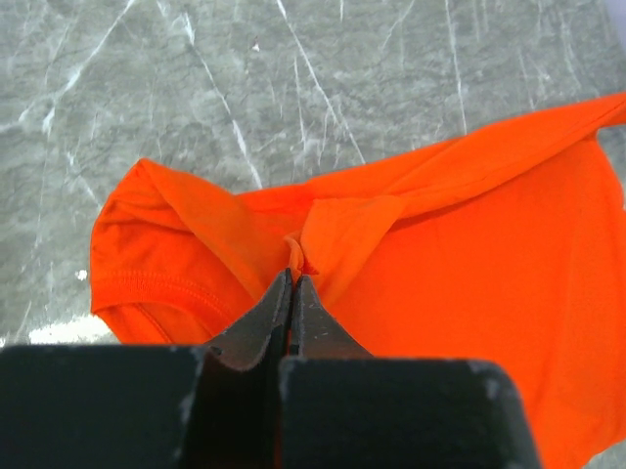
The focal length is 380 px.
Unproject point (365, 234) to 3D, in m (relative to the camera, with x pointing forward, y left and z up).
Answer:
(0.279, -0.039, 0.001)

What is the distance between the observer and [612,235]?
0.479 metres

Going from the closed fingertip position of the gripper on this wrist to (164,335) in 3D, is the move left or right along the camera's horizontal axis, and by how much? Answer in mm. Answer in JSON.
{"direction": "left", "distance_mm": 99}

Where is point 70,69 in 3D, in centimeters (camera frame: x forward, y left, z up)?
(29.8, 18.9, 13.2)

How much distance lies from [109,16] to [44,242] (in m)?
0.198

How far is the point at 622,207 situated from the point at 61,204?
62.7cm

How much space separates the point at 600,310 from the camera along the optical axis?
1.458 feet

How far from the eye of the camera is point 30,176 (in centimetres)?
27.1

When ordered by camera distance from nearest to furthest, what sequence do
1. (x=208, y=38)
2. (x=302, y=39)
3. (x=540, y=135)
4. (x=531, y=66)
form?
(x=208, y=38) → (x=302, y=39) → (x=540, y=135) → (x=531, y=66)

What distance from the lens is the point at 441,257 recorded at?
38.5 cm

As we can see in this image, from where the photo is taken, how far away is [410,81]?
0.420m

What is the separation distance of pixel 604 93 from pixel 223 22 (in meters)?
0.543

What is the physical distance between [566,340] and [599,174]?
227 mm

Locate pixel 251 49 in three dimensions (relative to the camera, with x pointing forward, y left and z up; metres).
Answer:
(0.359, 0.056, 0.177)

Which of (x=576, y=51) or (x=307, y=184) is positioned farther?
(x=576, y=51)

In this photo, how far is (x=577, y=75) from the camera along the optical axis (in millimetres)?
534

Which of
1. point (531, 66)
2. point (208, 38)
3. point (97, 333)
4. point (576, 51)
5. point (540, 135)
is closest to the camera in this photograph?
point (97, 333)

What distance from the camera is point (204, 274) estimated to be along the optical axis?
290 millimetres

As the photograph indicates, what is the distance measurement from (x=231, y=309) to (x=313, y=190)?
122mm

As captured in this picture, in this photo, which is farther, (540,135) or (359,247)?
(540,135)

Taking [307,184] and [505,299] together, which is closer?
[307,184]

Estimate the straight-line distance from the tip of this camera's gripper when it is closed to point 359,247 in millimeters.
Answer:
133

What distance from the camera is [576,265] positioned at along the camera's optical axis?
447mm

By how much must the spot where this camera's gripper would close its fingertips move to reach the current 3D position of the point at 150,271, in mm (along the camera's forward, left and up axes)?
(125, 110, -7)

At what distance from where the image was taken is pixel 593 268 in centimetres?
45.7

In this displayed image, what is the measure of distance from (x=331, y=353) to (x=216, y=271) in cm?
23.1

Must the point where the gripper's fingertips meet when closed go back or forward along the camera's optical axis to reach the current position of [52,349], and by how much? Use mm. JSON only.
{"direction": "back", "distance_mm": 115}
